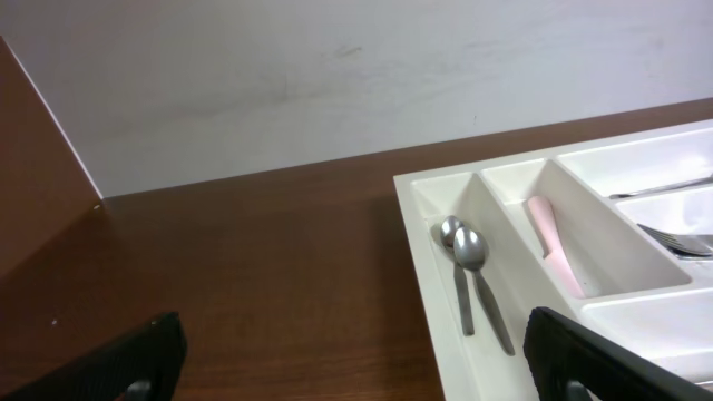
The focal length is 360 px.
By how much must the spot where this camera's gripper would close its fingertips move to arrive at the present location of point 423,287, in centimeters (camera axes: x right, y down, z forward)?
(4.8, 2.9, 16.7)

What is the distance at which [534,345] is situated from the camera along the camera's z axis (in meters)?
0.092

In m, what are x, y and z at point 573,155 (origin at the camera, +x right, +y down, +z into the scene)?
(0.237, -0.051, 0.397)

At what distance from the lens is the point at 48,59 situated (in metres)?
0.565

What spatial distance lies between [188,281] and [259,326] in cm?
13.1

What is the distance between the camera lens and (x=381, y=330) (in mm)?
303

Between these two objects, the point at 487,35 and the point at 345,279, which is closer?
the point at 345,279

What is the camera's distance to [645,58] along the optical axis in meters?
0.546

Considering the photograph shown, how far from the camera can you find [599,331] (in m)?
0.228

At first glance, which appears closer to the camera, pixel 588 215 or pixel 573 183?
pixel 588 215

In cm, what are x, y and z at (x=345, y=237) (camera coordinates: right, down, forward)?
(-1.5, 4.2, 42.1)

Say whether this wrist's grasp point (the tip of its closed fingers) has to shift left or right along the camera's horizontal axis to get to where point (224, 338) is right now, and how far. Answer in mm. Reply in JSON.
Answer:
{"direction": "left", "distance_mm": 121}

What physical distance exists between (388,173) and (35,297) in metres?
0.484

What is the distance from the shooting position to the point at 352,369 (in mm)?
276

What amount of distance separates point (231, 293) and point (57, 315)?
0.208 m

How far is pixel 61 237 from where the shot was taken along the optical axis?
569 millimetres

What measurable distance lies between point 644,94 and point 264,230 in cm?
62.5

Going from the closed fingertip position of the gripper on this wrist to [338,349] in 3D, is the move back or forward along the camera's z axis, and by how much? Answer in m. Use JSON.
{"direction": "forward", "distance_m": 0.200}

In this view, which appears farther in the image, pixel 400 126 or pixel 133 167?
pixel 133 167

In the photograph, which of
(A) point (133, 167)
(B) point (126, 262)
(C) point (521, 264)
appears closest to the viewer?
(C) point (521, 264)

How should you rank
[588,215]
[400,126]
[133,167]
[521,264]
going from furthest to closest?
[133,167] > [400,126] > [588,215] > [521,264]

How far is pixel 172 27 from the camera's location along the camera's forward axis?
539mm

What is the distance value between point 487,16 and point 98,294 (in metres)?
0.631

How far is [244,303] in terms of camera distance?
1.185ft

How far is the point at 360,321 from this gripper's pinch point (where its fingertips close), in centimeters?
23.2

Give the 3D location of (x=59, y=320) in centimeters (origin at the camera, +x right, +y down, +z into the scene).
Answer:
(-32.8, 13.0, 39.2)

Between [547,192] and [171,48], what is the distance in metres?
0.570
